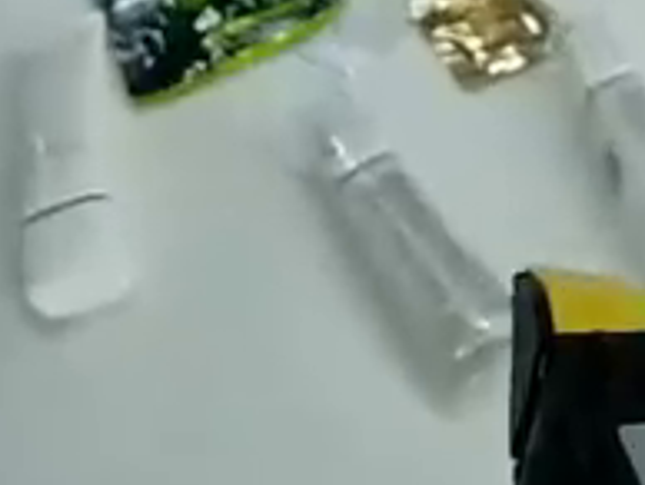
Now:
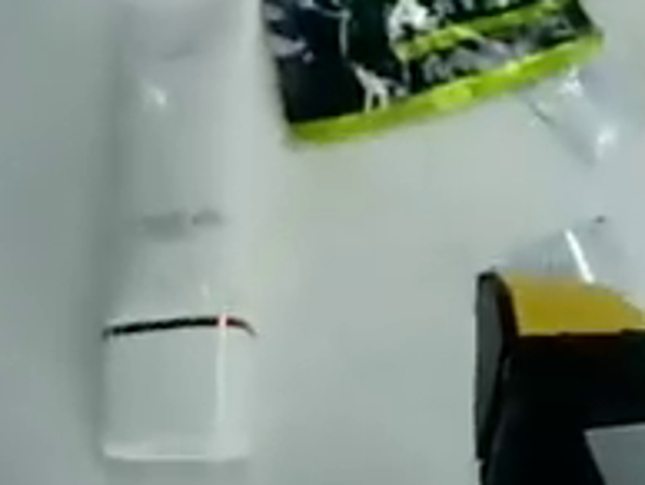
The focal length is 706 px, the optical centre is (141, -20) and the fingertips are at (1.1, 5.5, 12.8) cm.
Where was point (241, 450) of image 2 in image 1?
[124, 288]
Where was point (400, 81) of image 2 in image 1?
[207, 60]
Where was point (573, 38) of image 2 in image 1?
[327, 8]
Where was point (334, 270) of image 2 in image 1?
[174, 177]
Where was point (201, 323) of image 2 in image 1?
[88, 200]
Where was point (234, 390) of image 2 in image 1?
[111, 241]
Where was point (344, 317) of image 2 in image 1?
[185, 202]
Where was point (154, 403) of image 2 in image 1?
[60, 259]
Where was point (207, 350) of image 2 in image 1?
[94, 218]
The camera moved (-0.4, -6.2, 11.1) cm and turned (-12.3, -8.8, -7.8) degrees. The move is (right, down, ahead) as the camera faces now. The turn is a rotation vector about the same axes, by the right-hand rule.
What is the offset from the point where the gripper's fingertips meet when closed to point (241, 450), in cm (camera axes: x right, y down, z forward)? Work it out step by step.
Same point in image 1: (124, 288)
Lens distortion: too large to triangulate
Depth by eye ≈ 15.6 cm
Right of the camera ≈ 2.7 cm
Down from the camera ≈ 12.5 cm
From the fingertips = (right, down, depth) - fingertips = (2.7, 12.5, 15.6) - (1.1, 5.5, 12.8) = (1.6, 7.0, 2.8) cm
Is that point where the fingertips would close? no
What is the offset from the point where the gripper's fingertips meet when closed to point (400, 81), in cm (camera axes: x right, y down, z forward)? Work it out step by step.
Same point in image 1: (207, 60)
Lens distortion: large, but it mostly cancels out here
Corrected for the turn = (207, 60) rotated by (12.3, 8.8, 7.8) degrees = (317, -76)
Parallax in y = -76 - 81 = -157 px
Pixels from centre = -76 - (-20) = -56 px
Depth = (focal length × move down - pixels from centre × move ahead) / parallax = (706 × (-6.2) - (-56) × 11.1) / (-157) = (-4377.2 - (-621.6)) / (-157) = -3755.6 / (-157) = 23.9 cm
Right of the camera ≈ 9.3 cm
Down from the camera ≈ 3.6 cm
From the fingertips = (right, down, depth) - fingertips = (9.3, 3.6, 23.9) - (1.1, 5.5, 12.8) = (8.2, -1.9, 11.1) cm
Is that point where the fingertips would close? no
